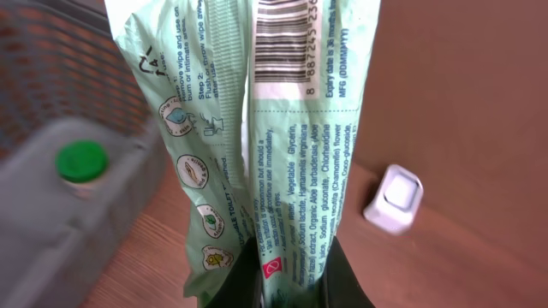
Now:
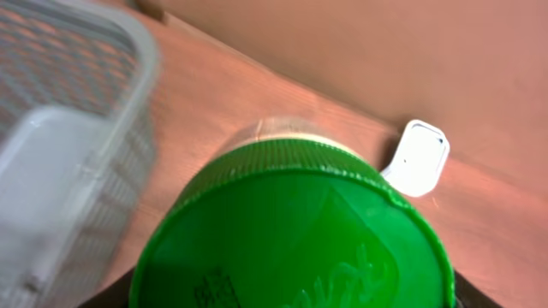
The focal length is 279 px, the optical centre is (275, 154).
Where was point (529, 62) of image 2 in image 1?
[477, 118]
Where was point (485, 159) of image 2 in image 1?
[454, 208]
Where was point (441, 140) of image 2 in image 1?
[416, 183]
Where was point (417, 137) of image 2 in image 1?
[394, 179]
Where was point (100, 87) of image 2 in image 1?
[131, 96]
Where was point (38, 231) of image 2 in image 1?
[35, 224]
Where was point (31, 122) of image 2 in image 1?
[52, 126]
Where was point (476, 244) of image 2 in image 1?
[452, 287]
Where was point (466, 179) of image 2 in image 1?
[439, 226]
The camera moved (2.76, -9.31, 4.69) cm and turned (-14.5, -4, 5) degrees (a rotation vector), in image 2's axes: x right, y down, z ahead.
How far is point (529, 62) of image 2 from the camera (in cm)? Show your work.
In image 1: (477, 118)
Lens distortion: small
Corrected for the turn = (477, 118) rotated by (14.5, 4, -5) degrees = (519, 16)
Parallax in y = 16 - 62 = -46 px
Pixels from centre = 16 - 154 = -138 px
Depth = (focal length * move down - pixels from centre * move ahead) / parallax = (279 * (-9.31) - (-138) * 4.69) / (-46) = (-2597.49 - (-647.22)) / (-46) = -1950.27 / (-46) = 42.4 cm
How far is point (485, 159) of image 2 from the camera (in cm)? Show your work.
In image 1: (454, 208)
Lens distortion: small
Corrected for the turn = (454, 208) rotated by (14.5, 4, -5) degrees = (482, 120)
Parallax in y = 120 - 159 = -39 px
Pixels from centre = 120 - 154 = -34 px
Depth = (focal length * move down - pixels from centre * move ahead) / parallax = (279 * (-9.31) - (-34) * 4.69) / (-39) = (-2597.49 - (-159.46)) / (-39) = -2438.03 / (-39) = 62.5 cm
